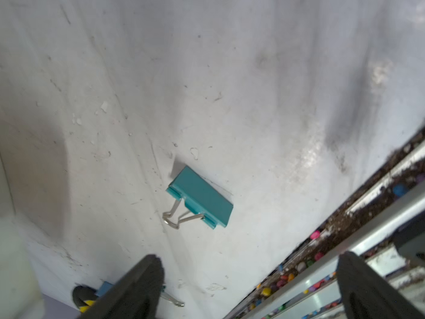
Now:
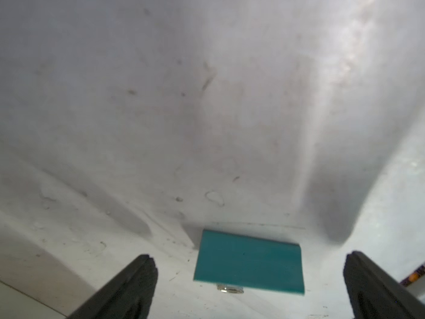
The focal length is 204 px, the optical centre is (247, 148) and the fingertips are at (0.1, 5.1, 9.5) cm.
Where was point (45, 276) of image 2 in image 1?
[40, 160]
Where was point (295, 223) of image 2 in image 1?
[229, 189]
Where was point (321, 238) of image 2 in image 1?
[240, 206]
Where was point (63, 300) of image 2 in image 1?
[30, 190]
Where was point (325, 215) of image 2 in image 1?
[246, 190]
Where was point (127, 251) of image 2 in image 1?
[121, 166]
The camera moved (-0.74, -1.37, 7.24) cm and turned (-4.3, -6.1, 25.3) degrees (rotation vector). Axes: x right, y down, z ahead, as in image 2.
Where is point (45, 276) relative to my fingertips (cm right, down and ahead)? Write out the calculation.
In image 1: (40, 160)
Lens distortion: small, but non-square pixels can throw off triangulation
Depth ≈ 16.2 cm
Right of the camera ≈ -16.1 cm
Down from the camera ≈ 9.5 cm
From the fingertips = (right, down, depth) − fingertips = (-16.1, 9.5, 16.2) − (0.1, 5.1, 9.5) = (-16.2, 4.4, 6.7) cm
Between the fingers? no
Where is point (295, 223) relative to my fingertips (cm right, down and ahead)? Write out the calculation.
In image 1: (229, 189)
Lens distortion: small
Without the rotation = (229, 189) rotated by (4.3, 6.1, -25.3) degrees = (266, 173)
Shift in y = 173 − 223 = -50 px
Pixels from centre = 173 − 148 = 25 px
Depth = (focal length × move down − pixels from centre × move ahead) ÷ shift = (204 × (-1.37) − 25 × 7.24) ÷ (-50) = (-279.48 − 181) ÷ (-50) = -460.48 ÷ (-50) = 9.2 cm
Right of the camera ≈ 2.2 cm
Down from the camera ≈ 3.2 cm
From the fingertips = (right, down, depth) − fingertips = (2.2, 3.2, 9.2) − (0.1, 5.1, 9.5) = (2.1, -1.9, -0.3) cm
Between the fingers? no
